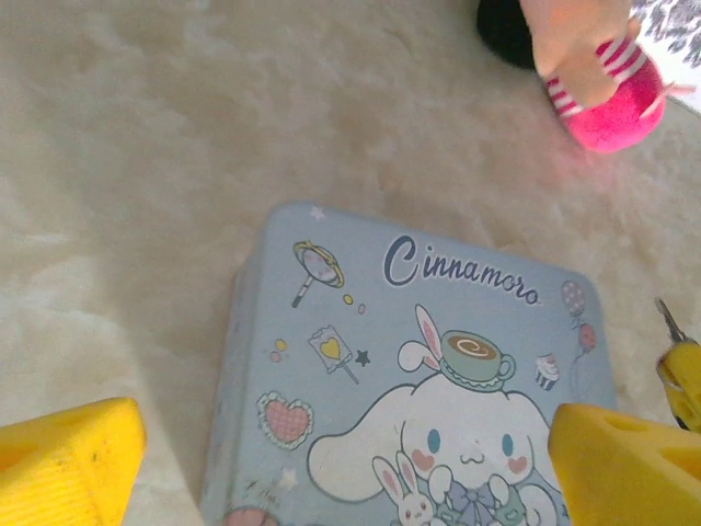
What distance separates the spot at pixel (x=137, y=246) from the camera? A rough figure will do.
About 8 in
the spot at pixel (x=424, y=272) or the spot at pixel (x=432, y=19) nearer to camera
The spot at pixel (x=424, y=272)
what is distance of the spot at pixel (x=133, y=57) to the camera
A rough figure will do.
About 9 in
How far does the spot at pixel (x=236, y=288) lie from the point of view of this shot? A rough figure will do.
About 8 in
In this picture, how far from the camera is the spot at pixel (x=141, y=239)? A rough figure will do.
About 8 in
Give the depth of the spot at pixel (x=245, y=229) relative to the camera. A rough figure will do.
About 9 in
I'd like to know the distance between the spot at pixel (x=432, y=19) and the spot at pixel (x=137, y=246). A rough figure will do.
About 12 in
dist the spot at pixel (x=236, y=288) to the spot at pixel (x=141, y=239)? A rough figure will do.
About 2 in
